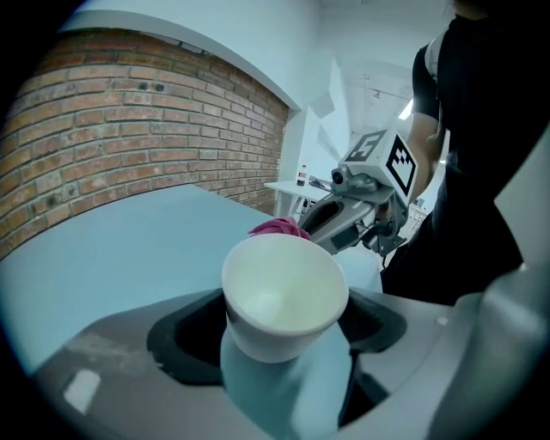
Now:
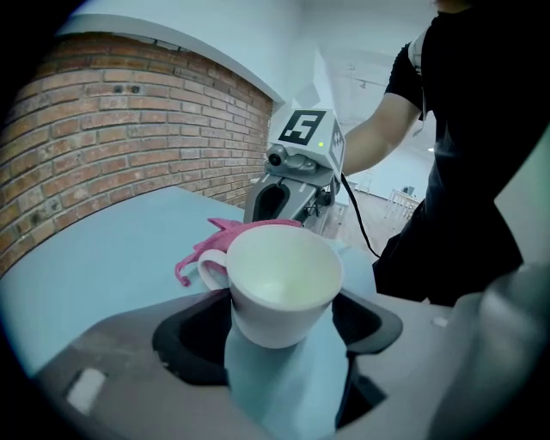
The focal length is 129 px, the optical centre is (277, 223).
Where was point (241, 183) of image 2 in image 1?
[254, 186]
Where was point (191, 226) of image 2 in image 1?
[210, 223]
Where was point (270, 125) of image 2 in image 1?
[285, 131]
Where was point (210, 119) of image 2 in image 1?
[229, 122]
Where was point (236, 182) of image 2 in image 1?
[250, 185]
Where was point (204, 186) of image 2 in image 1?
[219, 186]
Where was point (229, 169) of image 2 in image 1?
[243, 172]
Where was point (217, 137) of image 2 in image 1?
[235, 140]
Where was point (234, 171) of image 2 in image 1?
[248, 174]
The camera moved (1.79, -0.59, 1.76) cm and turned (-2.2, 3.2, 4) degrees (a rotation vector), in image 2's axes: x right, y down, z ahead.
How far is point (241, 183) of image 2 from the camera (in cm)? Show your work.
In image 1: (254, 186)
Lens distortion: small
Without the rotation = (254, 186) rotated by (2.2, -3.2, -4) degrees = (243, 182)
Parallax in x = 243 - 241 = 2 px, too small to triangulate
Depth ~ 95.9 cm
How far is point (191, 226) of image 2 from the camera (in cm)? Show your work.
In image 1: (210, 223)
Lens distortion: too large to triangulate
Depth ~ 25.8 cm
